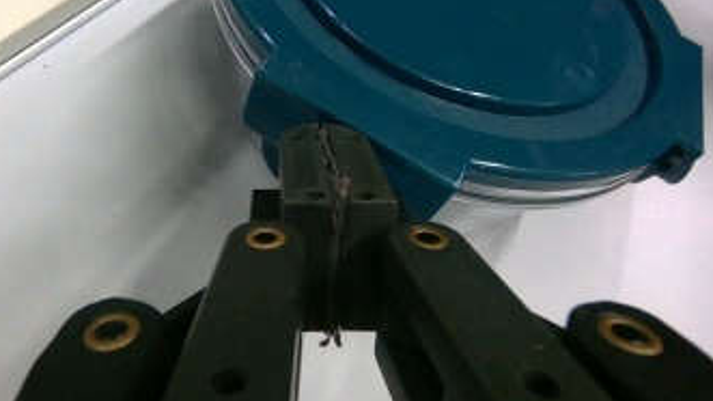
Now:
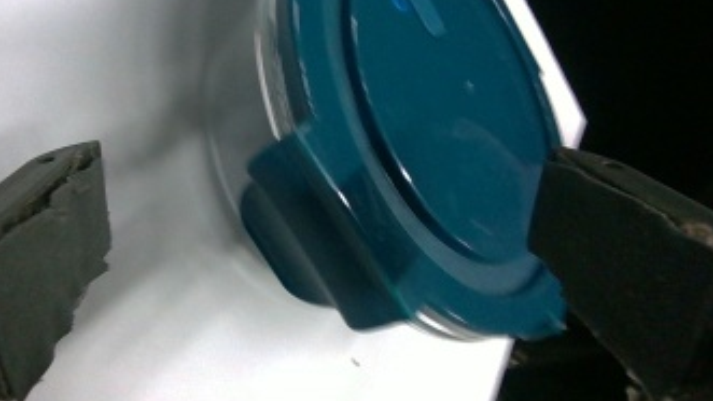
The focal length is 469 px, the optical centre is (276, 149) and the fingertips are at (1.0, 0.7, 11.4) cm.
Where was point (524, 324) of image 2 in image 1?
[649, 154]
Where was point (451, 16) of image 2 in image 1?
out of view
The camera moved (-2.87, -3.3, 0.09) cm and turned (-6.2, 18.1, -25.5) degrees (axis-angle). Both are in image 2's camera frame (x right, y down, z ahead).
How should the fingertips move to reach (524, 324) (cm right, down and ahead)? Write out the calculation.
In image 1: (649, 154)
Lens distortion: small
Without the rotation = (649, 154) rotated by (6.2, -18.1, 25.5) degrees = (431, 212)
Shift in y = 212 - 324 = -112 px
Pixels from centre = 212 - 149 = 63 px
Depth = (focal length * move down - pixels from centre * move ahead) / shift = (469 * (-3.3) - 63 * 0.09) / (-112) = (-1547.7 - 5.67) / (-112) = -1553.37 / (-112) = 13.9 cm
Right of the camera = (x - centre x) * depth / focal length = (524 - 276) * 13.9 / 469 = 7.4 cm
Down from the camera = (y - centre y) * depth / focal length = (324 - 149) * 13.9 / 469 = 5.2 cm
Offset = (right, down, depth) - fingertips = (7.4, 5.2, 13.9) - (1.0, 0.7, 11.4) = (6.4, 4.5, 2.5) cm
Between the fingers? no
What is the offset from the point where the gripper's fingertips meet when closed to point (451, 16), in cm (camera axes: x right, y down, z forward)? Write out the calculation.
In image 1: out of view, so can't triangulate
Depth ≈ 15.8 cm
Right of the camera = (x - centre x) * depth / focal length = (451 - 276) * 15.8 / 469 = 5.9 cm
Down from the camera = (y - centre y) * depth / focal length = (16 - 149) * 15.8 / 469 = -4.5 cm
Offset = (right, down, depth) - fingertips = (5.9, -4.5, 15.8) - (1.0, 0.7, 11.4) = (4.9, -5.2, 4.4) cm
Between the fingers? no
